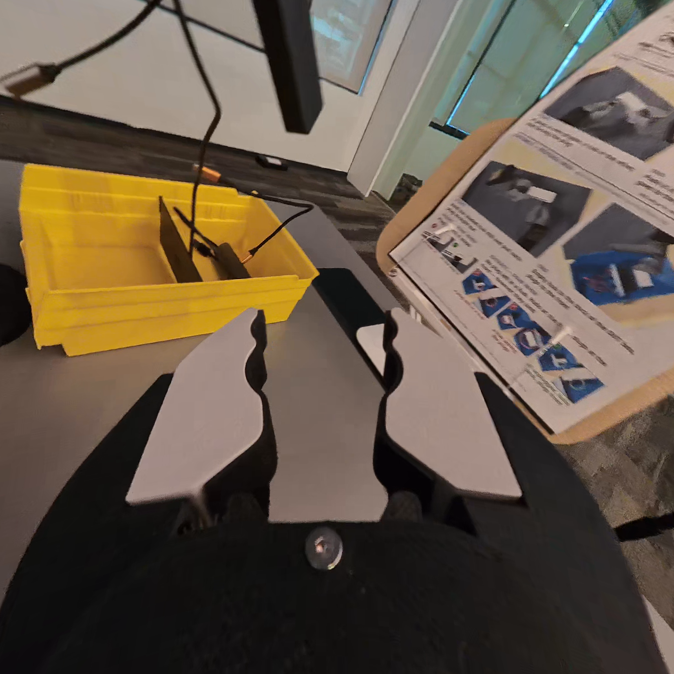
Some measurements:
If you measured straight from the black divider @ 176,244 to the spot at pixel 117,114 with a ruler, what would you get? Reply in plain English. That's roughly 2602 millimetres.
Camera distance of the black divider @ 176,244? Reply in plain English. The camera is 405 millimetres from the black divider @ 176,244.
the spot at pixel 31,177 further from lens than the spot at pixel 397,191
Answer yes or no. No
For my depth test, please say which of the raised hub @ 282,33 and the yellow bin @ 156,305 is the farther object. Reply in plain English. The yellow bin is farther.
